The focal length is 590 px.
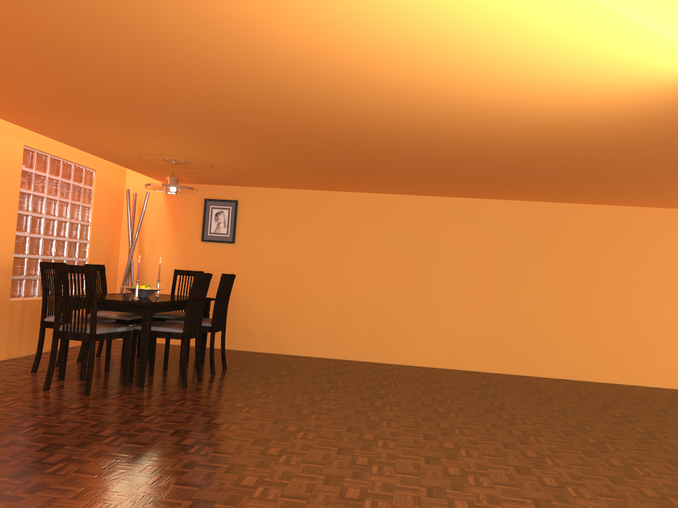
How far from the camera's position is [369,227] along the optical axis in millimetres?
5994

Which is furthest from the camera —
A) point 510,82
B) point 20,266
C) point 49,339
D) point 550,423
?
point 49,339

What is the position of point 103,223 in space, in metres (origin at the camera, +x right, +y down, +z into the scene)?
(-2.39, -0.31, 5.96)

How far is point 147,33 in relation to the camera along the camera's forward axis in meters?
2.23

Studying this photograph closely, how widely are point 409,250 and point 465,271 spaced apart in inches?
23.2

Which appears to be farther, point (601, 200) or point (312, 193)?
point (312, 193)

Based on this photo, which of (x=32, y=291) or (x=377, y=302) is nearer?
(x=32, y=291)

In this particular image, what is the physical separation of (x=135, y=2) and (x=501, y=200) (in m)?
4.51

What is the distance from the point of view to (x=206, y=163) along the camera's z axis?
4.92m

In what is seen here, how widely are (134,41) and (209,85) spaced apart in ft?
1.75

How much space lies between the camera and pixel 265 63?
2457 mm

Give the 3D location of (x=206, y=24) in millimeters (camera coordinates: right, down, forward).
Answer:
(-473, -824, 2102)

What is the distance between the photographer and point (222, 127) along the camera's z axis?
363 centimetres

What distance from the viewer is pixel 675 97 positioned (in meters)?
2.53

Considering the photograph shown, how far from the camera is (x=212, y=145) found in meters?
4.21

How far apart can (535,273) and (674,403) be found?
1.64 m

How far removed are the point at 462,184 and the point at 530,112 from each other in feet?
7.27

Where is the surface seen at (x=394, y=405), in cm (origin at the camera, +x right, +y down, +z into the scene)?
(38, 102, 398)

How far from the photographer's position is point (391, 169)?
464 centimetres

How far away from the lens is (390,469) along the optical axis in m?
2.63

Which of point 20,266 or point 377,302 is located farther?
point 377,302

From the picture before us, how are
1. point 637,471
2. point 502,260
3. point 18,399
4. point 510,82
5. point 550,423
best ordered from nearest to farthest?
point 510,82, point 637,471, point 18,399, point 550,423, point 502,260

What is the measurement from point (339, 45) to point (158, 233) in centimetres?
453
